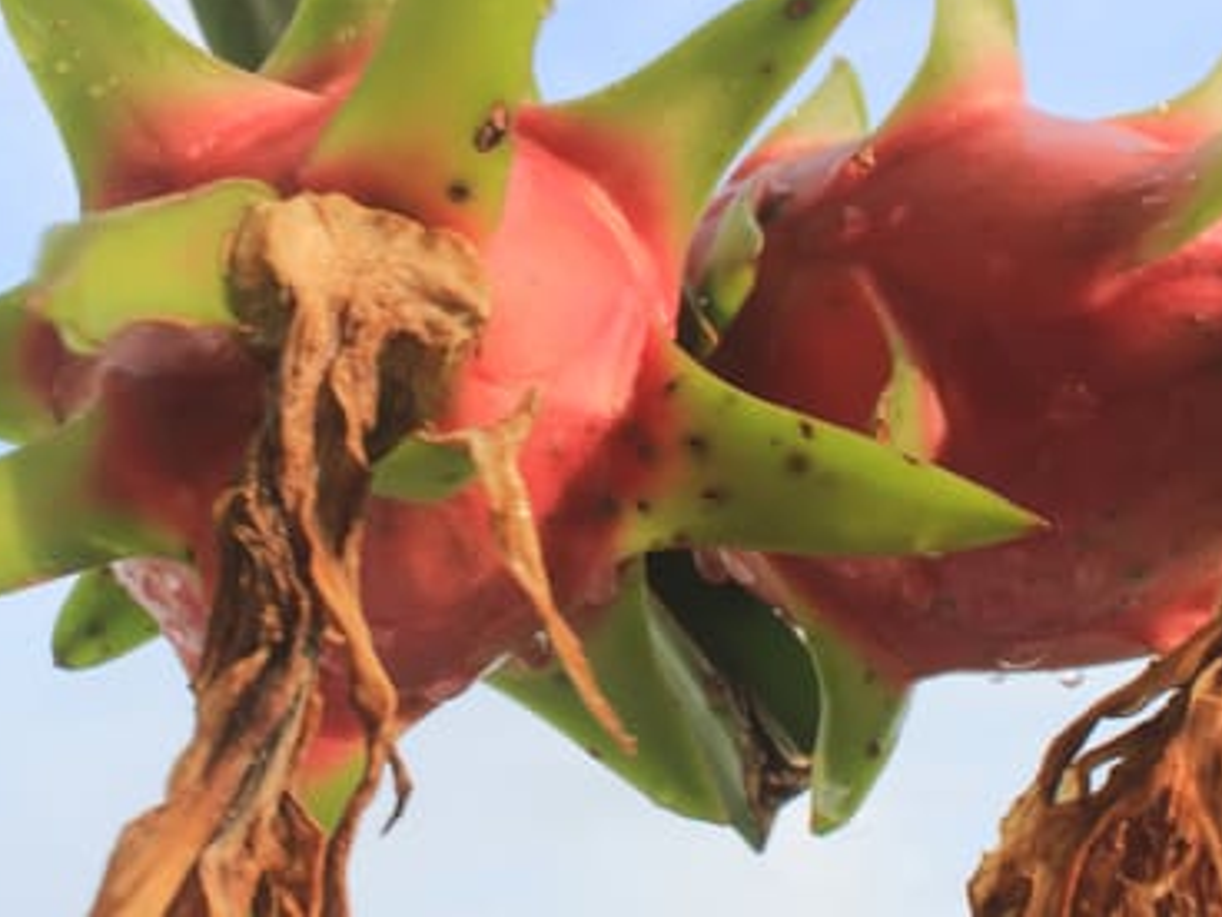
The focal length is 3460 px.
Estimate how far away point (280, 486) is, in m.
0.455
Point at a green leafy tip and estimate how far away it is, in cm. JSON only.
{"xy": [791, 483], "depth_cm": 48.3}
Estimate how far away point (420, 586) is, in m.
0.486
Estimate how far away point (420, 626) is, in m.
0.493
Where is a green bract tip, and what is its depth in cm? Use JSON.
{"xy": [967, 1], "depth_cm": 57.1}
